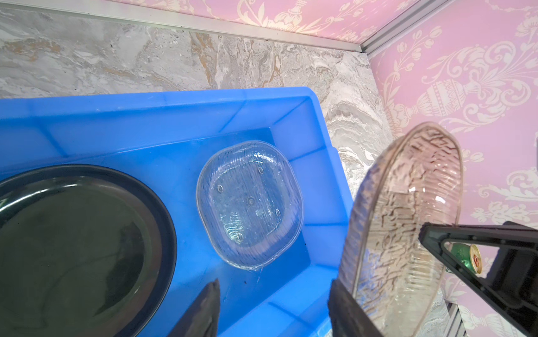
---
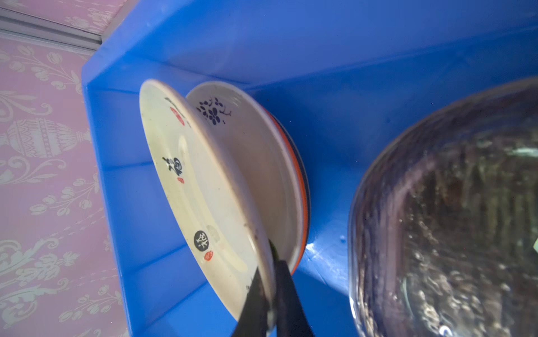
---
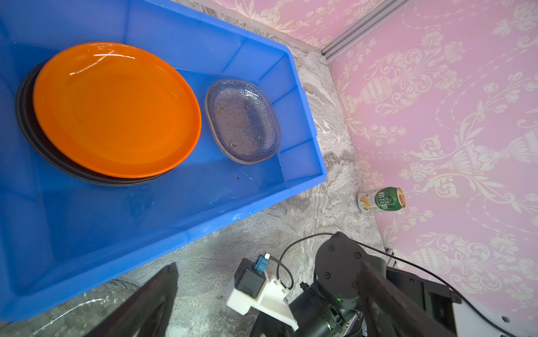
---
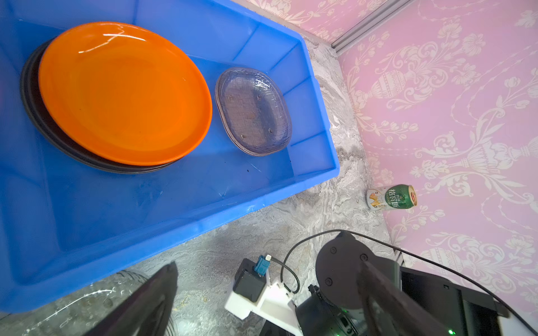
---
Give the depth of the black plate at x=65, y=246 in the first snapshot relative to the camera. approx. 179 mm
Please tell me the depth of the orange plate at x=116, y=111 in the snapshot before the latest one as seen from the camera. approx. 213 mm
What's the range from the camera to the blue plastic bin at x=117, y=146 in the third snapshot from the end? approx. 166 mm
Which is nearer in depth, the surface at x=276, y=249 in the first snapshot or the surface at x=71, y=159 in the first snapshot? the surface at x=71, y=159 in the first snapshot
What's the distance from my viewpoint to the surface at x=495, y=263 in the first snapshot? approx. 165 mm
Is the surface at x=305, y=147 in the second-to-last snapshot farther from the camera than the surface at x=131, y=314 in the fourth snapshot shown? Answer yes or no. yes
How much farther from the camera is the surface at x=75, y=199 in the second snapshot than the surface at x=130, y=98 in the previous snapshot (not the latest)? 242 mm
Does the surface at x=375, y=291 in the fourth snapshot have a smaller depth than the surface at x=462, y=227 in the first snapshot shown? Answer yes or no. yes
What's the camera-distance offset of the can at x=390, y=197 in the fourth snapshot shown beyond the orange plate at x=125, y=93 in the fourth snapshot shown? approx. 323 mm
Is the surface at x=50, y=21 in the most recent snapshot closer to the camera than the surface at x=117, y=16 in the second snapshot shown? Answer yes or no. yes
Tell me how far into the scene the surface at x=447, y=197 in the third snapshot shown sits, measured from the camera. approx. 566 mm
